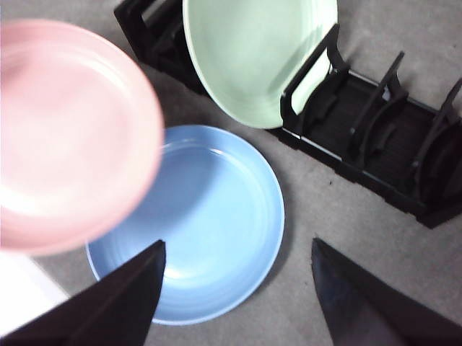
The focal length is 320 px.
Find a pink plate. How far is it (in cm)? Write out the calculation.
Position in the image: (82, 125)
Endpoints: (81, 244), (82, 29)
Apparent size = √((82 - 81)² + (244 - 29)²) = 215 px
Real size ≈ 18.8 cm
Distance = focal length × real size / apparent size = 320 × 18.8 / 215 = 28.0 cm
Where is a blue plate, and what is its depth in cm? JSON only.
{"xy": [212, 205], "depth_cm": 34.4}
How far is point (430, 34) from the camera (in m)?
0.41
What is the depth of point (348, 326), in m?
0.09
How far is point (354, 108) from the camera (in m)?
0.37
